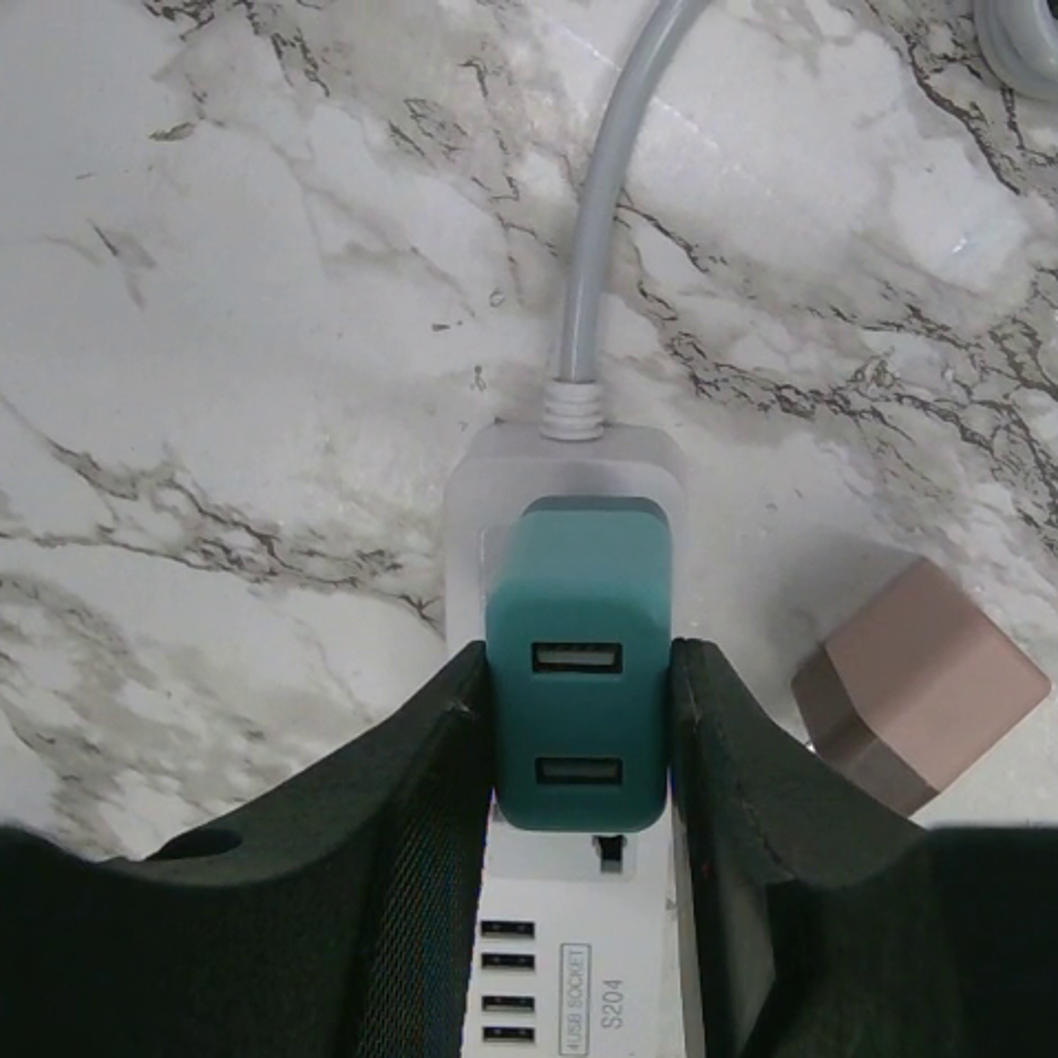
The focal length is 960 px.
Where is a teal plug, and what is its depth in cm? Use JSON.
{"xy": [579, 623], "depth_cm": 13.1}
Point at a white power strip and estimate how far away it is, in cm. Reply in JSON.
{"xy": [573, 889], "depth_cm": 21.7}
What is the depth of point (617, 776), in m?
0.137
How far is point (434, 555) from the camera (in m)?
0.225
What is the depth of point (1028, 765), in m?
0.240
